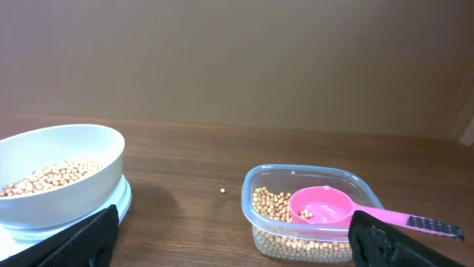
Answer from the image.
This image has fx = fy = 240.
alignment offset from the tool axis to the scale seen at <18, 239>	Left by 24 centimeters; down by 15 centimeters.
closest to claw, the pink scoop seen at <326, 202> or the bowl seen at <40, 147>	The pink scoop.
the scale seen at <18, 239> approach depth from the fingertips	12 centimeters.
